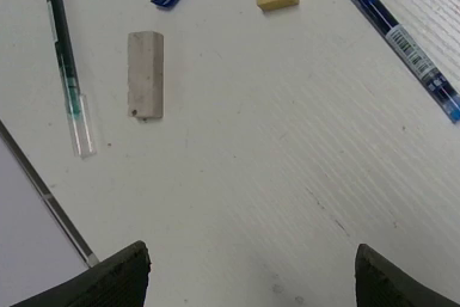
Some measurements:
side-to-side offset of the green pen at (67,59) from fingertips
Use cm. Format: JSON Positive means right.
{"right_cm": -14.0}

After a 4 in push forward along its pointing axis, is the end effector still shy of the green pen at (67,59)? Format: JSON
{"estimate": true}

